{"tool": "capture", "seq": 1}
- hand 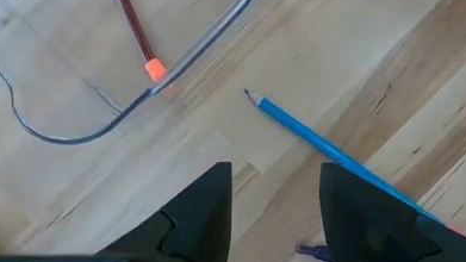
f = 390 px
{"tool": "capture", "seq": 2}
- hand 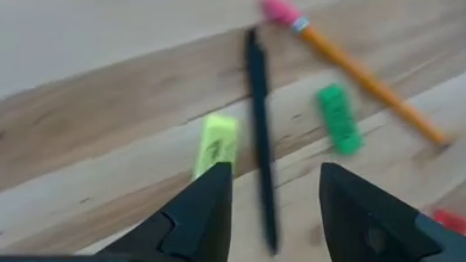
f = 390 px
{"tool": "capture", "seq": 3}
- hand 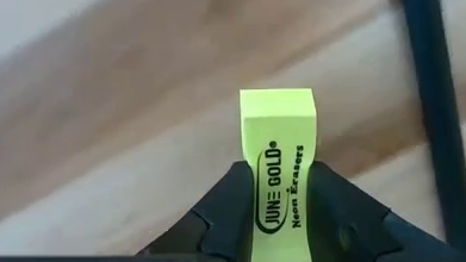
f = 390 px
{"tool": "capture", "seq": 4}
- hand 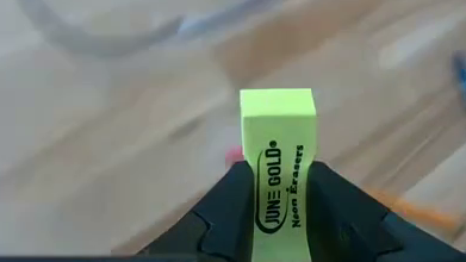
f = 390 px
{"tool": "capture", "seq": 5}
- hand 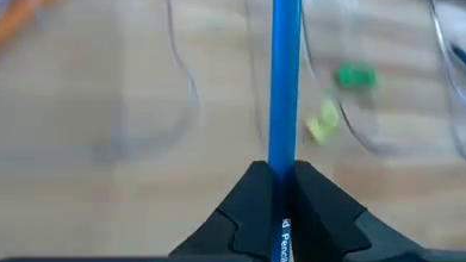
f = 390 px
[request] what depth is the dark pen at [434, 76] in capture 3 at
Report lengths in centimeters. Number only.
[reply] 11.3
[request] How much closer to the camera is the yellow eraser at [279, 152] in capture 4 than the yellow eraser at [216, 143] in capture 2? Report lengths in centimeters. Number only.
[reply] 14.0
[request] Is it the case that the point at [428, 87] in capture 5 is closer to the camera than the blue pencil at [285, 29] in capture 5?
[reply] no
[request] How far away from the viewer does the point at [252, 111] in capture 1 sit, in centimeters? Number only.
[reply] 27.3
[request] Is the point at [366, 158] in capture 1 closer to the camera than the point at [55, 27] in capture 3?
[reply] no
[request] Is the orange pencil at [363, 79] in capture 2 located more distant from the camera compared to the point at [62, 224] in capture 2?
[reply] yes
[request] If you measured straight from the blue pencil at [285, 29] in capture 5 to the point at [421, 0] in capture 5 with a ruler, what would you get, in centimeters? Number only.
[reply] 49.7
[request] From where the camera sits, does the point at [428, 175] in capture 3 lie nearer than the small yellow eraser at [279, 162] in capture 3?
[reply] no
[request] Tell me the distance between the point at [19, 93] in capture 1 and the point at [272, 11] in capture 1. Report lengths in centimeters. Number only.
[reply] 19.1
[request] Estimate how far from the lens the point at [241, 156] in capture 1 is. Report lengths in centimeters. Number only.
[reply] 27.3
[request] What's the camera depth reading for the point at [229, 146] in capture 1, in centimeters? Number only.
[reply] 27.3
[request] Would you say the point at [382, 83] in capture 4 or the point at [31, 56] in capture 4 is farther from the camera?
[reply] point at [382, 83] in capture 4
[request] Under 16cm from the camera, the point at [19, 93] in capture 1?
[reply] no
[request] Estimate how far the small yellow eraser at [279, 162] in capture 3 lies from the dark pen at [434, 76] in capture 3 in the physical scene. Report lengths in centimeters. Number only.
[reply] 5.7
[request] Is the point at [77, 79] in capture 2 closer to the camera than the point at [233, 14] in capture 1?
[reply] yes
